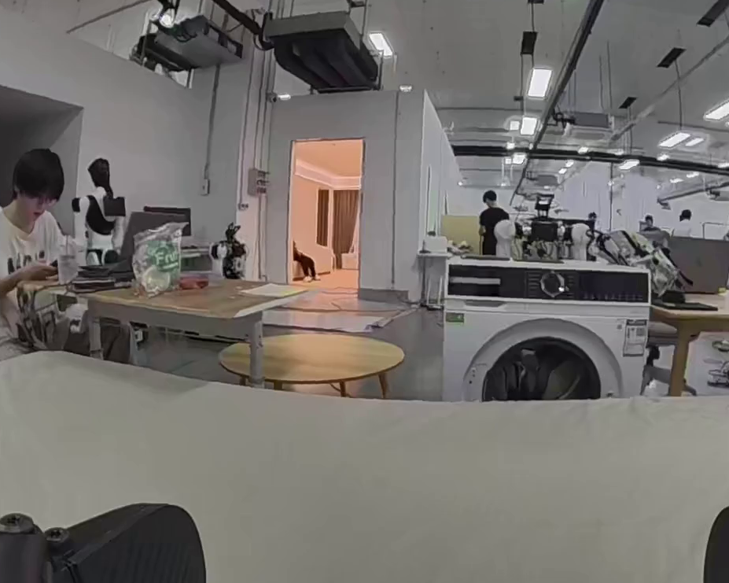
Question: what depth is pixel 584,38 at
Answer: It's about 4.69 metres away.

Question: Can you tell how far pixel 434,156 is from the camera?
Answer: Depth: 6.79 metres.

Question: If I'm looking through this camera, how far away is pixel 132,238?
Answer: 1.45 metres or so.

